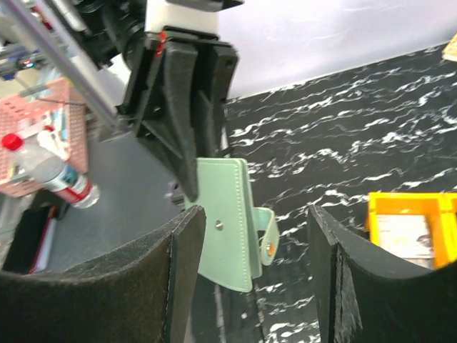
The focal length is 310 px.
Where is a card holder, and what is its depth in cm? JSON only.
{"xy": [223, 215], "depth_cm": 24.0}
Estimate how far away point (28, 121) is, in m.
0.873
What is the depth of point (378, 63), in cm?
83.0
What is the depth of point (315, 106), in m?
0.780
